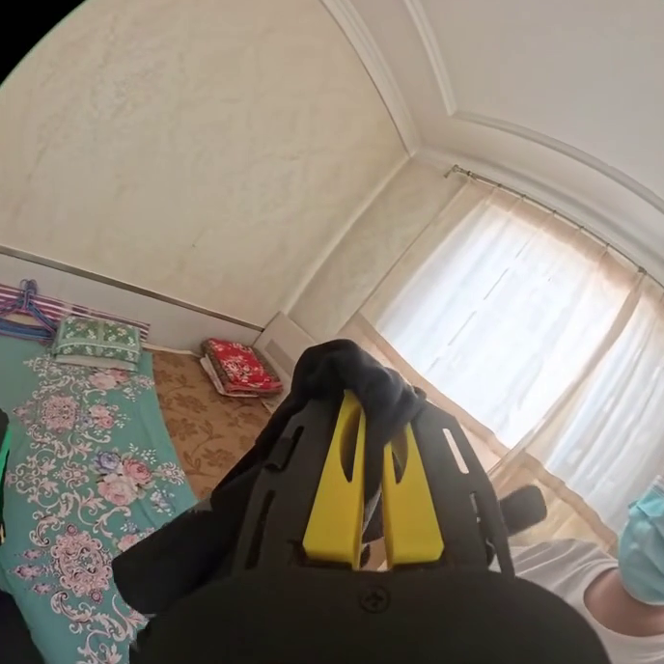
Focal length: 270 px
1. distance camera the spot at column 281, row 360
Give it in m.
about 1.916 meters
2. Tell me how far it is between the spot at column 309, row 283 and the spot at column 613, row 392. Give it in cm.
about 207.2 centimeters
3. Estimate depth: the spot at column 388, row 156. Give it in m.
about 1.832 meters
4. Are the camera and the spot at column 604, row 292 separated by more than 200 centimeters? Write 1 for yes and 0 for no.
0
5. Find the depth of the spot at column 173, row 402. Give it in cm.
about 118.7 centimeters
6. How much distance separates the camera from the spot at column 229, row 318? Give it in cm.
about 182.4 centimeters
